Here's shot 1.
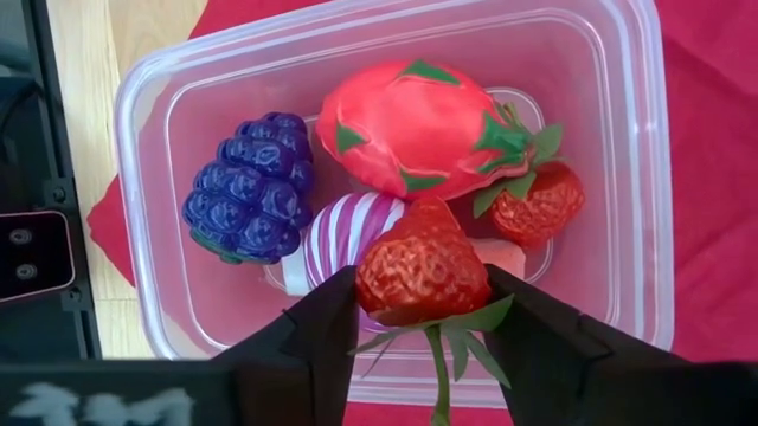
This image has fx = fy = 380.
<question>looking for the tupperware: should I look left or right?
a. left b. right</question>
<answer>b. right</answer>
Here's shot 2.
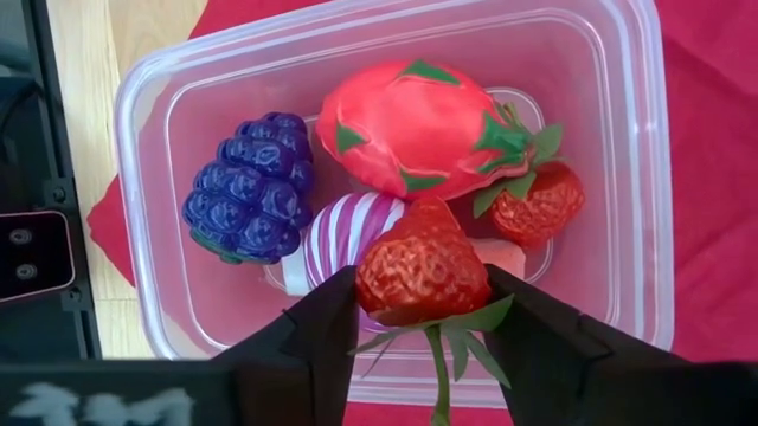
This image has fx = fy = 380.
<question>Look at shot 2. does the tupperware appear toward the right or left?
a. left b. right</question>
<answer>b. right</answer>
